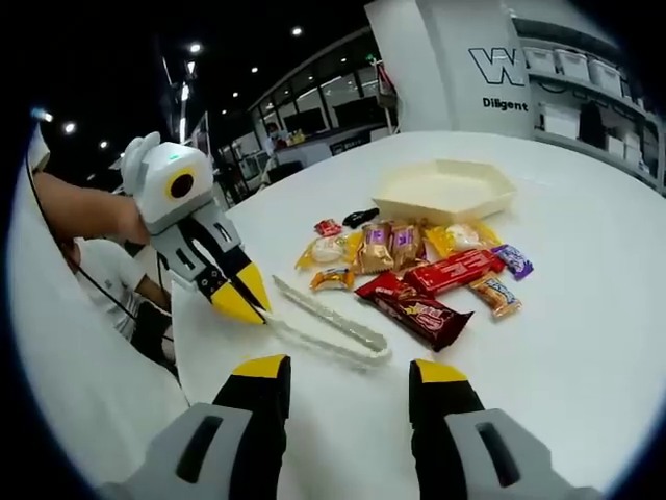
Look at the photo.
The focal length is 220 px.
- I want the one farther from the camera, the surface at (394, 196) or the surface at (271, 167).
- Farther: the surface at (271, 167)
- I'd like the distance from the camera to the surface at (374, 369).
- 13.4 centimetres or so.
- How long would a straight line from the surface at (271, 167) to the surface at (361, 389) be?
- They're about 326.1 centimetres apart.
- Could you estimate how far the surface at (361, 389) is from the camera?
- The depth is 12.5 centimetres.
- How far away does the surface at (461, 153) sit from the point where this was shot?
- About 48.7 centimetres.
- distance from camera to the surface at (331, 335)?
- 16.5 centimetres.
